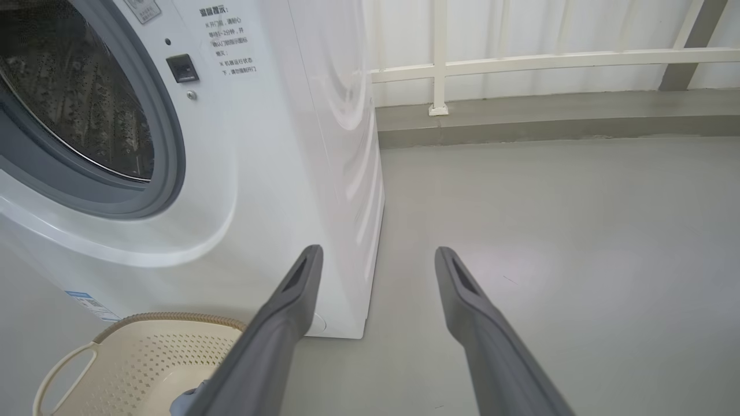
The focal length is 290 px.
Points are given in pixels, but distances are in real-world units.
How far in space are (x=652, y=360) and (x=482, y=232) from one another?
34.3cm

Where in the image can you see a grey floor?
(550,230)

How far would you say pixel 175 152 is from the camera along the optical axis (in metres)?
0.291

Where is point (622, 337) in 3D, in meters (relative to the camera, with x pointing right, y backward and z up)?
(0.388, -0.416, -0.200)

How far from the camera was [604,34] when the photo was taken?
84.2 cm

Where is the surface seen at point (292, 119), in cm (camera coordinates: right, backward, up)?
(-6.5, -23.7, 7.3)

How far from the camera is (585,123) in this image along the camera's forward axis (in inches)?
34.55

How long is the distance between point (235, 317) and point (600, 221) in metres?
0.768

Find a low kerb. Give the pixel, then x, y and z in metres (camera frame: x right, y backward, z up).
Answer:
(550,119), at (0.582, -0.896, 0.282)

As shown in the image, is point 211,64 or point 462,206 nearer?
point 211,64

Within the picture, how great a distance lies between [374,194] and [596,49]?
90.5cm

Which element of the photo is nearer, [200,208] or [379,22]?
[200,208]

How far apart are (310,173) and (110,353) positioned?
1.498 feet

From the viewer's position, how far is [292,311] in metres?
0.071

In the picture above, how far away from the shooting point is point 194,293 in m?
0.431

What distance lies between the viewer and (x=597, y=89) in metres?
0.993

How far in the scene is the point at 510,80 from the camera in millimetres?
1007

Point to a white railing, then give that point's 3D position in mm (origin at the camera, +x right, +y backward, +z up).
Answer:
(520, 61), at (483, -886, 464)

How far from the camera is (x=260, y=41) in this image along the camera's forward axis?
20.2 centimetres

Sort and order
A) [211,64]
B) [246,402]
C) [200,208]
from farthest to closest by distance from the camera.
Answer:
[200,208]
[211,64]
[246,402]
